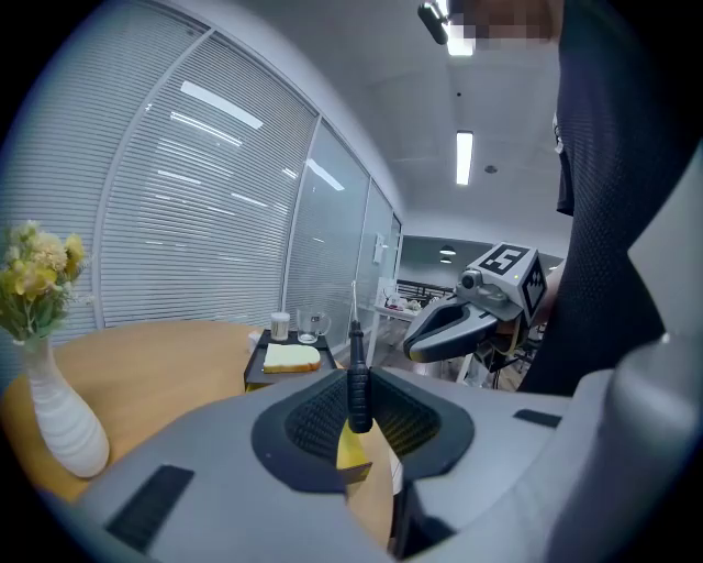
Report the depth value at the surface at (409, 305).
Close to 1626 millimetres.

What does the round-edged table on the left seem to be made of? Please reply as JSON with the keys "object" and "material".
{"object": "table", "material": "wood or a wood-look laminate"}

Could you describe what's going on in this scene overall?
A gripper holds a thin tool with a dark handle in an indoor room, next to a table with a vase of flowers and a tray carrying a slice of bread and some clear containers. A second gripper with black-and-white markers is on the right, beside a person in dark clothing. Glass partitions with blinds line the left side, and bright lights hang overhead.

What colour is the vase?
The vase is white.

